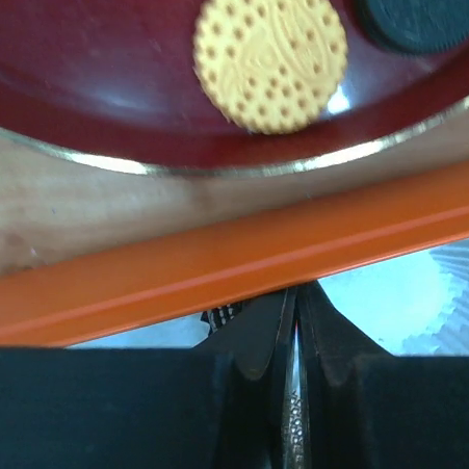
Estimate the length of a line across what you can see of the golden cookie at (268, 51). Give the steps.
Real size ≈ 4.7 cm
Edge pixels: (194, 51), (346, 51)
Size in pixels = 346 − 194 = 152 px
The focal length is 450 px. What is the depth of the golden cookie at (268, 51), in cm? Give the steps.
Distance from the camera = focal length × real size ÷ size in pixels = 450 × 4.7 ÷ 152 = 13.9 cm
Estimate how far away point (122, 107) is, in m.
0.142
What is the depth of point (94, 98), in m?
0.141
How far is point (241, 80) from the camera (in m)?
0.139
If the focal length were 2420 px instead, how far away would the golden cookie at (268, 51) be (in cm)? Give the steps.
Distance from the camera = focal length × real size ÷ size in pixels = 2420 × 4.7 ÷ 152 = 74.8 cm
